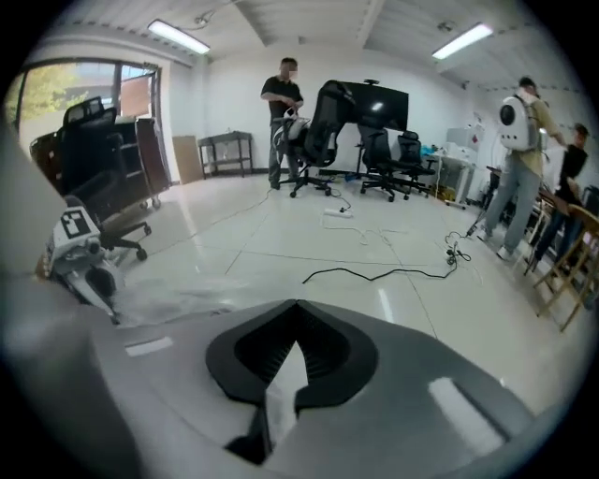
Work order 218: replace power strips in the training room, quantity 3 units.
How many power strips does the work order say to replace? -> 3 units
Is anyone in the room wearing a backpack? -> Yes, one person is.
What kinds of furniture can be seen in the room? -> Office chairs, tables and a wooden folding chair
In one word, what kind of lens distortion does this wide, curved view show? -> Fisheye
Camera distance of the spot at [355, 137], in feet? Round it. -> 7 ft
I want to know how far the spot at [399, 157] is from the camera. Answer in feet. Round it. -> 7 ft
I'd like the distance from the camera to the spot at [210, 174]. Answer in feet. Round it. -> 9 ft
